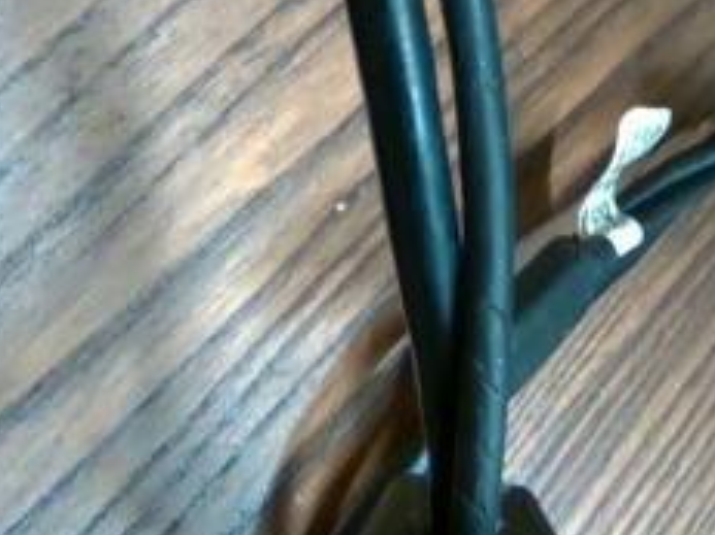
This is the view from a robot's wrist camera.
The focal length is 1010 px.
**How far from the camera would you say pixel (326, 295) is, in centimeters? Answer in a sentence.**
Along the camera's viewing axis, pixel (326, 295) is 13 cm out.

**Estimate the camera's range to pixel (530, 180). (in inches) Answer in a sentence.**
Measured from the camera, pixel (530, 180) is 6 in away.

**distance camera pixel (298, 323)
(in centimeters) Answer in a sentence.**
In camera coordinates, pixel (298, 323) has a depth of 13 cm.

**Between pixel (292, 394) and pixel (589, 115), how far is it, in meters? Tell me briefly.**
Straight-line distance, pixel (589, 115) to pixel (292, 394): 0.06 m.

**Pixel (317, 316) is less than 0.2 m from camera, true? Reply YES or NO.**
YES

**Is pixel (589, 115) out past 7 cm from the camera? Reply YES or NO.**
YES

